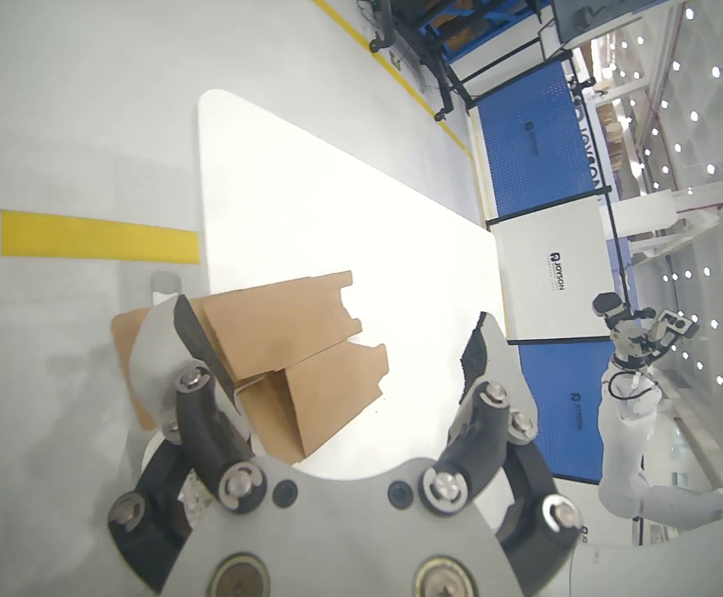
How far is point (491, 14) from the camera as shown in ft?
6.80

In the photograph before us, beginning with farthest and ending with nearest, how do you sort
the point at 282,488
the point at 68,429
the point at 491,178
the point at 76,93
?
the point at 491,178 > the point at 76,93 > the point at 68,429 > the point at 282,488

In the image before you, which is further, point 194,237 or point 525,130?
point 525,130

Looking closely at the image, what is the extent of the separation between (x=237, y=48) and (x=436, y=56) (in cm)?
194.7

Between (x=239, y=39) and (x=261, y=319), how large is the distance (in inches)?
52.41

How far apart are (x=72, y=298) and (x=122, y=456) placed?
383 millimetres

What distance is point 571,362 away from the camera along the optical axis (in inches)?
105.56

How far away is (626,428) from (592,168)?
3106 mm

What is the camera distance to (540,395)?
2.90m

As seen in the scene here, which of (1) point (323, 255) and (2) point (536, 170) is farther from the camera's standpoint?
(2) point (536, 170)

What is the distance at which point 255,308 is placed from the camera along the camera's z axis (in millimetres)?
217

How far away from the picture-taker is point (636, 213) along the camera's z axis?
125.06 inches

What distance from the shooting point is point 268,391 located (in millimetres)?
221

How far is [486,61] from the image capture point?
101.72 inches

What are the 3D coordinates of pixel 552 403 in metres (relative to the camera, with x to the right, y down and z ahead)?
(2.228, 1.074, 2.807)

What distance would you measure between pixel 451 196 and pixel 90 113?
252.9 cm

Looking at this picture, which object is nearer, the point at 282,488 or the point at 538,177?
the point at 282,488

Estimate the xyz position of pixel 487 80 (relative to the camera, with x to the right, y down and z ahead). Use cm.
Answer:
(164.6, -258.9, 297.1)

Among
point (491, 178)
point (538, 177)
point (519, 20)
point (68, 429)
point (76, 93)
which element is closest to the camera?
point (68, 429)

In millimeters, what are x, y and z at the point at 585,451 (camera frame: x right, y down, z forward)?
(2456, 1516, 2583)

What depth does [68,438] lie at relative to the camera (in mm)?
536

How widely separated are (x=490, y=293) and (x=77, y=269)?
43.49 inches

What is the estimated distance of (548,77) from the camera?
2.71 m
